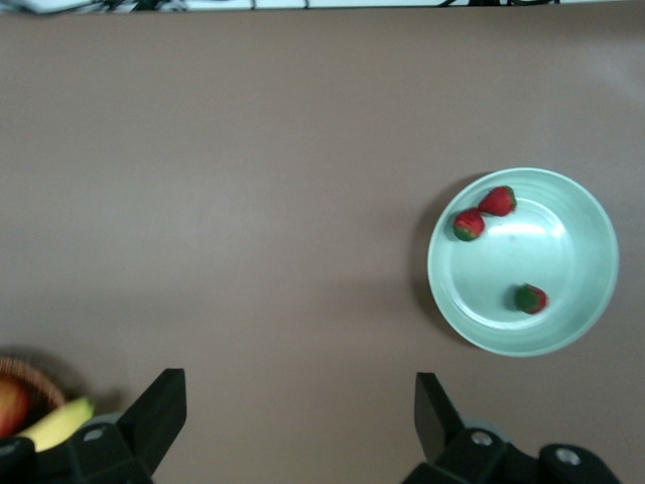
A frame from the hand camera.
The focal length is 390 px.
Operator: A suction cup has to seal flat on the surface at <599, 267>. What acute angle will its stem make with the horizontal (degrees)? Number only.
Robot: 52
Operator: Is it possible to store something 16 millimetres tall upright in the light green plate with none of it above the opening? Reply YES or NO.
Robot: YES
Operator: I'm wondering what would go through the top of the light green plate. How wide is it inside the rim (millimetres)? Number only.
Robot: 189
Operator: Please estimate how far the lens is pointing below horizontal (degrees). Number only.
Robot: 87
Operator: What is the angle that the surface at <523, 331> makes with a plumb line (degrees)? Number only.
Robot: 67
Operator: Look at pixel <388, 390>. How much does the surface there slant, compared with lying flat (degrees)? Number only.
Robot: 0
